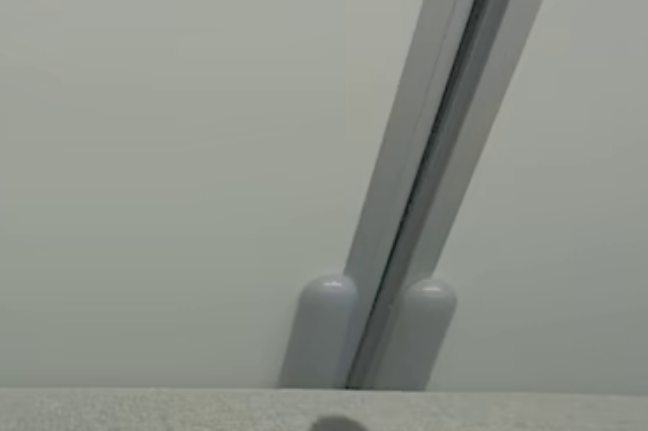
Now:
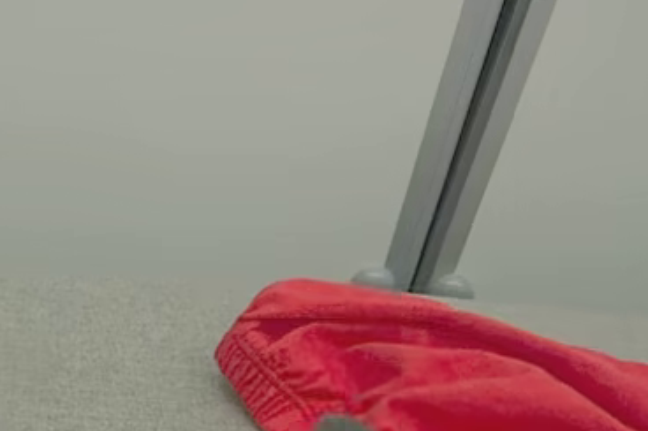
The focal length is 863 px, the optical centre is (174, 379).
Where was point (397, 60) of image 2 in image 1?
[355, 10]
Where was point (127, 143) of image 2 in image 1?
out of view
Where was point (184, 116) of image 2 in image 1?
[70, 94]
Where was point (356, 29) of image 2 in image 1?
out of view
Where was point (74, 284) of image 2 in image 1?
out of view
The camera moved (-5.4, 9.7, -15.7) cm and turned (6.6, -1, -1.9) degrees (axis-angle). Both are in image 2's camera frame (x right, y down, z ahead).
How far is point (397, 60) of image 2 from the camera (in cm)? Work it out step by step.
Same point in image 1: (355, 10)
Lens distortion: small
With the camera's turn undone = (355, 10) rotated by (-6.6, 1, 1.9) degrees = (373, 127)
Shift in y = 127 − 60 = 67 px
Pixels from centre = 127 − 379 = -252 px
Depth = (focal length × move down − pixels from centre × move ahead) / shift = (863 × 9.7 − (-252) × (-15.7)) / 67 = (8371.1 − 3956.4) / 67 = 4414.7 / 67 = 65.9 cm
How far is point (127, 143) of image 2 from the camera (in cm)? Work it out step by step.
Same point in image 1: out of view, so can't triangulate
Depth ≈ 68.4 cm
